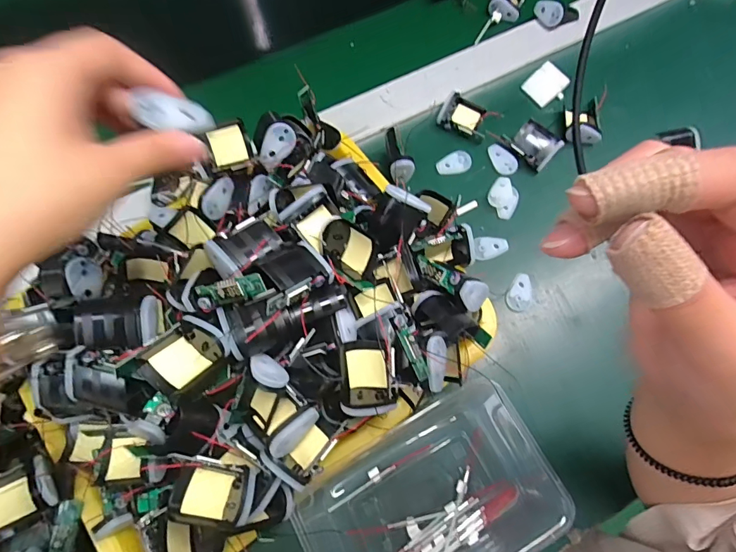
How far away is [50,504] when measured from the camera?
0.288 metres

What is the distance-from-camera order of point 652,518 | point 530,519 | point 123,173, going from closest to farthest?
point 123,173
point 652,518
point 530,519

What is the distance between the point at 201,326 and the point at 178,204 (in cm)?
15.8

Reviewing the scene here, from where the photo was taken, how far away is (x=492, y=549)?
0.305 metres

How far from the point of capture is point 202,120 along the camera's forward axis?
0.762 feet

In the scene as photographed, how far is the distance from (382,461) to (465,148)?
0.308 meters

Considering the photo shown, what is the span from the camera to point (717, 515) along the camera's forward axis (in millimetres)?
228

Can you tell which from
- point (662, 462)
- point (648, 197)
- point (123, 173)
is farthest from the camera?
point (662, 462)

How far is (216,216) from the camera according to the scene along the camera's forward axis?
34.1 cm

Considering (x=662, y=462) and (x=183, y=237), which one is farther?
(x=183, y=237)

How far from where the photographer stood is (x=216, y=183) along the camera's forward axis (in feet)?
1.112

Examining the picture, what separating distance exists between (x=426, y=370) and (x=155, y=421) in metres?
0.160

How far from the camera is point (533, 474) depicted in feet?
1.061

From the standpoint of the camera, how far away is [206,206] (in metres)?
0.334

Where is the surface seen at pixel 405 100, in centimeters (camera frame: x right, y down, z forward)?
(4.0, -18.1, 44.7)

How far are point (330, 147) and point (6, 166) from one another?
0.265m

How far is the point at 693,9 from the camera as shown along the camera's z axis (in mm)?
516

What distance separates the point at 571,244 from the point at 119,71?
8.14 inches

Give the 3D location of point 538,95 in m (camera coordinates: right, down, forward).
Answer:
(0.181, -0.190, 0.451)

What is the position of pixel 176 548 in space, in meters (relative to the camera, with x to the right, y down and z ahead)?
(-0.123, 0.175, 0.276)

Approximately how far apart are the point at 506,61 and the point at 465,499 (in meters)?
0.438

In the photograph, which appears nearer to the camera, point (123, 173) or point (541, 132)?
point (123, 173)
